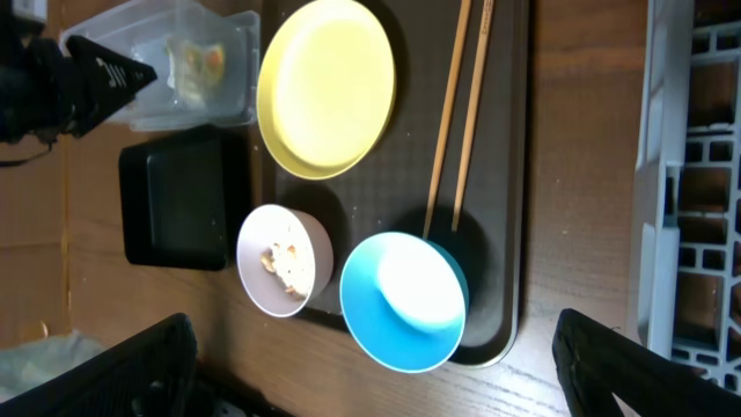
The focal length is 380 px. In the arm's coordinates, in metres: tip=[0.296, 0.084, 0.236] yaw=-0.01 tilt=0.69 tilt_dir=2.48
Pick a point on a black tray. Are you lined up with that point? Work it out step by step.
Black tray: pixel (368, 202)
Spot straight below the gripper: (536, 242)
Gap right in the picture ≈ -0.157 m
Gap up in the picture ≈ 0.029 m
Picture right, in the arm's axes = (cos(yaw), sin(yaw)) = (cos(-0.01), sin(-0.01)) = (1.000, -0.010)
Picture up, in the arm's axes = (-sin(yaw), cos(yaw)) = (0.010, 1.000)
Move = gap right · picture right + gap up · picture up = -0.157 · (1.000, -0.010) + 0.029 · (0.010, 1.000) = (-0.157, 0.031) m
New position = tip + move = (0.296, 0.084) + (-0.157, 0.031) = (0.139, 0.115) m
Length of the move = √((-0.157)² + 0.031²) = 0.160 m
Lined up (within 0.02 m)? 0.160 ≥ 0.02, so no
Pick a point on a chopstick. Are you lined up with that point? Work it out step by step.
Chopstick: pixel (461, 29)
Spot straight below the gripper: (536, 242)
Gap right in the picture ≈ -0.061 m
Gap up in the picture ≈ 0.177 m
Picture right, in the arm's axes = (cos(yaw), sin(yaw)) = (cos(-0.01), sin(-0.01)) = (1.000, -0.010)
Picture up, in the arm's axes = (-sin(yaw), cos(yaw)) = (0.010, 1.000)
Move = gap right · picture right + gap up · picture up = -0.061 · (1.000, -0.010) + 0.177 · (0.010, 1.000) = (-0.059, 0.178) m
New position = tip + move = (0.296, 0.084) + (-0.059, 0.178) = (0.237, 0.262) m
Length of the move = √((-0.059)² + 0.178²) = 0.188 m
Lined up (within 0.02 m)? 0.188 ≥ 0.02, so no
